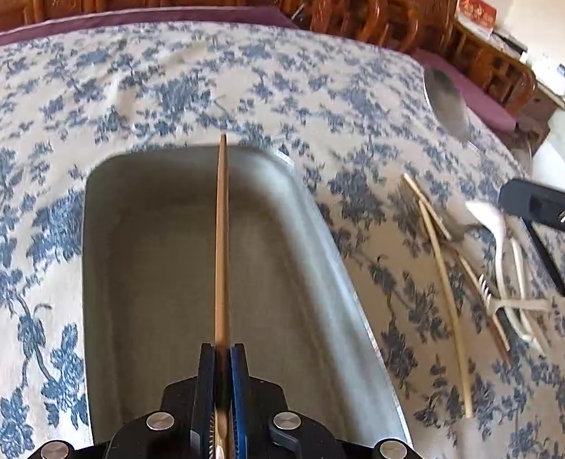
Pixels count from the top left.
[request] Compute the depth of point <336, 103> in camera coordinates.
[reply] About 403 mm.
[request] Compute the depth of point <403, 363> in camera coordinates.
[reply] About 201 mm.
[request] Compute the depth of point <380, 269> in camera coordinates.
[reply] About 245 mm.
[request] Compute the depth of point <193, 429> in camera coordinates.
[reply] About 71 mm.
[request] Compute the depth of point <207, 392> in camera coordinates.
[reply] About 87 mm.
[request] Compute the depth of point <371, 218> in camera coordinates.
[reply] About 279 mm.
